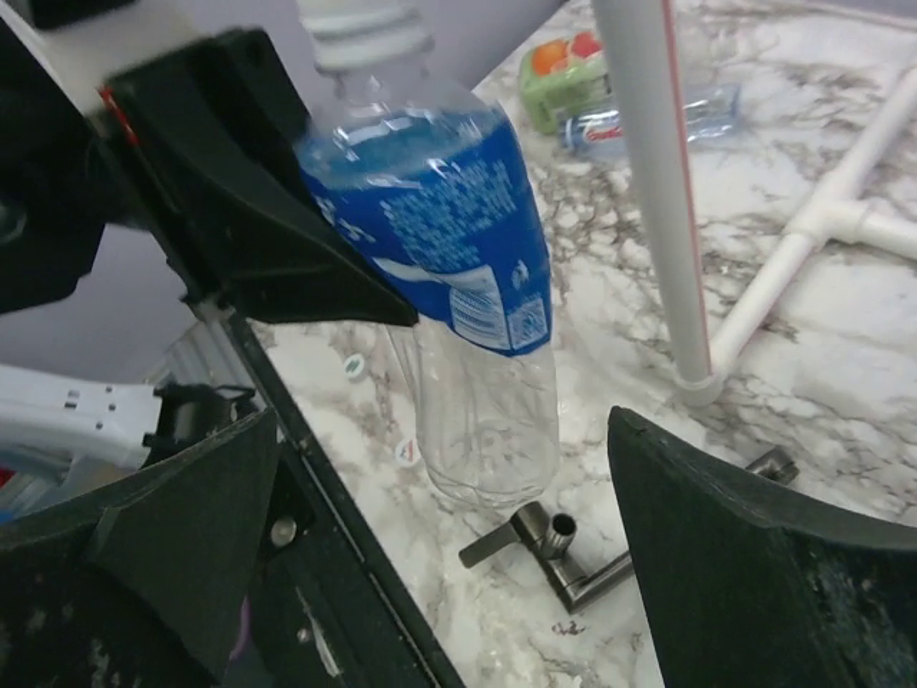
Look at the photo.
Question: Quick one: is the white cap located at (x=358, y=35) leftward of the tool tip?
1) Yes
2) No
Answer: 1

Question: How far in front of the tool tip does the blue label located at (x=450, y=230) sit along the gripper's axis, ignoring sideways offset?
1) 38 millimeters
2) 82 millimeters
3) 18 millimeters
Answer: 1

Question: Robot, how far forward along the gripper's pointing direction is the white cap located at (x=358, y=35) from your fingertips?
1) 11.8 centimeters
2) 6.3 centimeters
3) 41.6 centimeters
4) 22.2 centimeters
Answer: 2

